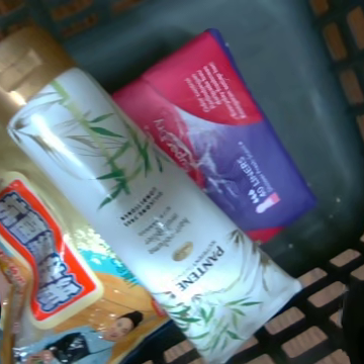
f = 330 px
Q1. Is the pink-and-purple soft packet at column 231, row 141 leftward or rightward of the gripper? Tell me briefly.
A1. Confirmed: right.

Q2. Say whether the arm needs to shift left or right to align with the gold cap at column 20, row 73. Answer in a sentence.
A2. For the gold cap at column 20, row 73, it's left.

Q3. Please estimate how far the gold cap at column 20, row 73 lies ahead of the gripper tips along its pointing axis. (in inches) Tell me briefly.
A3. Close to 3.1in.

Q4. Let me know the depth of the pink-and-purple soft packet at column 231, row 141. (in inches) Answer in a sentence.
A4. It's 7.7in away.

